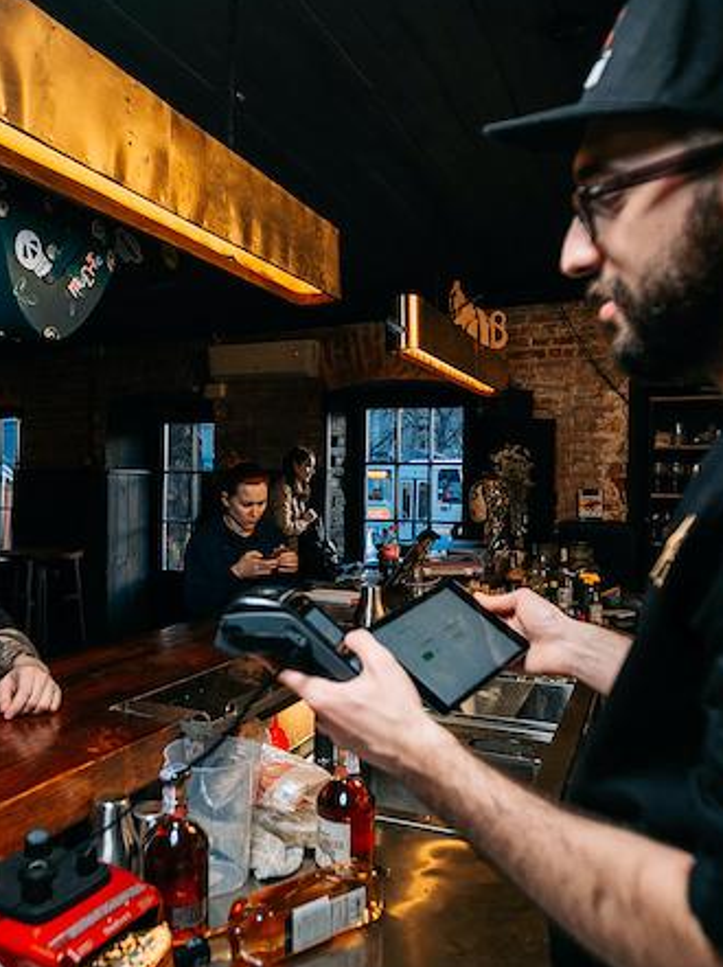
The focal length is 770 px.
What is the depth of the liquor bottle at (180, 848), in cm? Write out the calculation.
Edges: (178, 770), (178, 944)
Actual size: about 27.5 cm
Apparent size = 944 - 770 = 174 px
Depth = focal length * actual size / apparent size = 770 * 27.5 / 174 = 121.7 cm
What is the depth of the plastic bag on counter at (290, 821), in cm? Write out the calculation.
Edges: (294, 753), (266, 881)
Actual size: about 24.2 cm
Apparent size = sqrt((294 - 266)^2 + (881 - 753)^2) = 131 px
Depth = focal length * actual size / apparent size = 770 * 24.2 / 131 = 142.2 cm
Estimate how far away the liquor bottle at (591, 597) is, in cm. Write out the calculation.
Edges: (588, 570), (591, 623)
Actual size: about 25.9 cm
Apparent size = sqrt((591 - 588)^2 + (623 - 570)^2) = 53 px
Depth = focal length * actual size / apparent size = 770 * 25.9 / 53 = 376.3 cm
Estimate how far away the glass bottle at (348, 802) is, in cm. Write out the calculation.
Edges: (347, 750), (342, 872)
Actual size: about 21.7 cm
Apparent size = sqrt((347 - 342)^2 + (872 - 750)^2) = 122 px
Depth = focal length * actual size / apparent size = 770 * 21.7 / 122 = 137.0 cm
